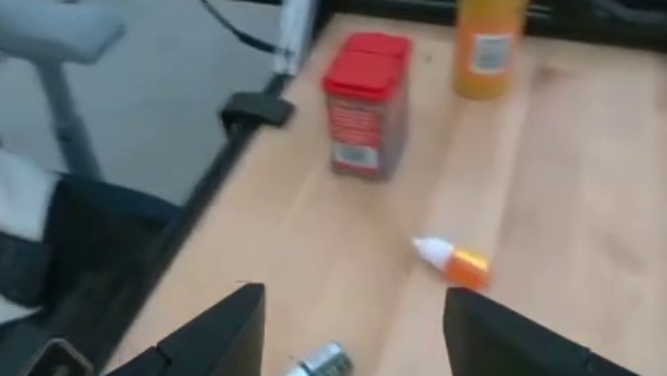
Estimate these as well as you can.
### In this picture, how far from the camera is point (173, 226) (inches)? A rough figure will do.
around 14in

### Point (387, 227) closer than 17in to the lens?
yes

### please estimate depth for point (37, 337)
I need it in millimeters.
around 247mm

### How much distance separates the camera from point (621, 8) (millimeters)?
around 448mm

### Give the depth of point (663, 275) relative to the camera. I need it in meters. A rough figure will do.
around 0.30m

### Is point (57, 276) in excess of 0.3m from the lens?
yes

